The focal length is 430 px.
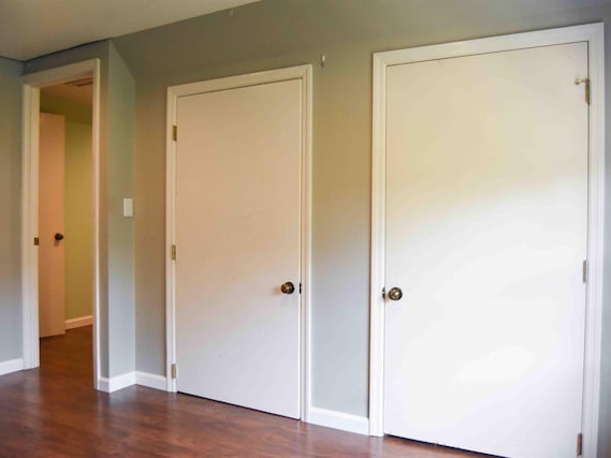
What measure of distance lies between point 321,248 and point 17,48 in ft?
9.29

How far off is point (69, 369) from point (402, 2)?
371cm

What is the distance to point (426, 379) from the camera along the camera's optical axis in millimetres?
2342

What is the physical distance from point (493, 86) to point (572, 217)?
0.77 metres

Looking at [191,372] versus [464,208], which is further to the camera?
[191,372]

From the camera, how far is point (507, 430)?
218 centimetres

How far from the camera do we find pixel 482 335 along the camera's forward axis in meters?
2.22

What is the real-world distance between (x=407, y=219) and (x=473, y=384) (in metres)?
0.94

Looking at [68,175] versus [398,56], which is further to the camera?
[68,175]

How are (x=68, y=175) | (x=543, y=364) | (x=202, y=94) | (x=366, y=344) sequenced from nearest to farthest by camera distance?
(x=543, y=364), (x=366, y=344), (x=202, y=94), (x=68, y=175)

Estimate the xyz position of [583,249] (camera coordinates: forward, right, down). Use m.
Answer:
(2.04, 1.35, 0.10)

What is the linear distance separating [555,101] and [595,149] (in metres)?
0.30

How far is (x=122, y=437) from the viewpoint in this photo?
249 cm

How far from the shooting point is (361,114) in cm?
249

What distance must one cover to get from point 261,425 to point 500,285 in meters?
1.63

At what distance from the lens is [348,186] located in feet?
8.31

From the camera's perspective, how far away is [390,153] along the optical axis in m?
2.41

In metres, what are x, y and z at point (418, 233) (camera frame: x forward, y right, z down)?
(2.35, 0.63, 0.02)

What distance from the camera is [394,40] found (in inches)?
94.1

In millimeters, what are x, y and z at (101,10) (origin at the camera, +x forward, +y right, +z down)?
(2662, -1256, -1350)

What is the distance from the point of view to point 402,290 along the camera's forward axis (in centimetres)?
239

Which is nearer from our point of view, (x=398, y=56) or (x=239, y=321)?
(x=398, y=56)

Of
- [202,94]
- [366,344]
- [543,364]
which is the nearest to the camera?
[543,364]
